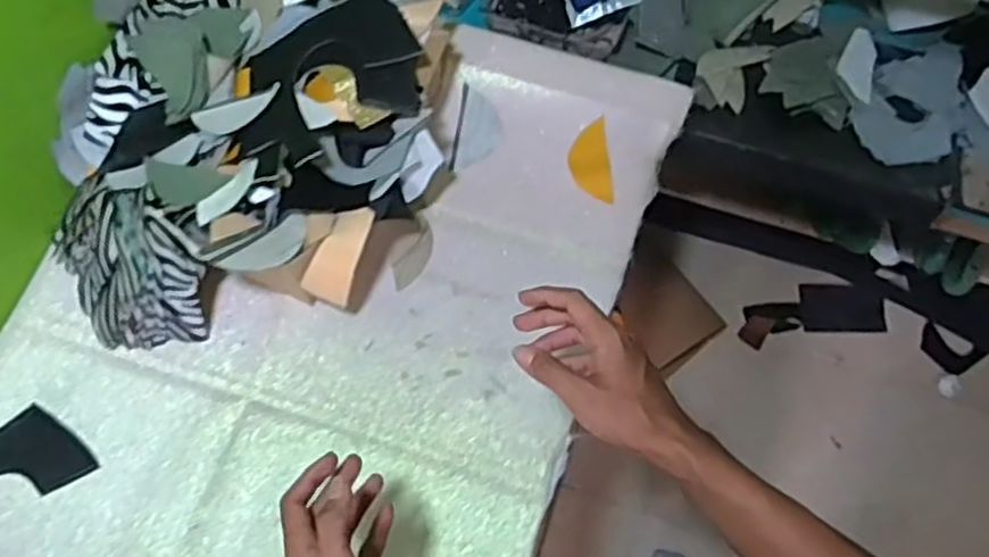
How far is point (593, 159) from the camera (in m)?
0.92
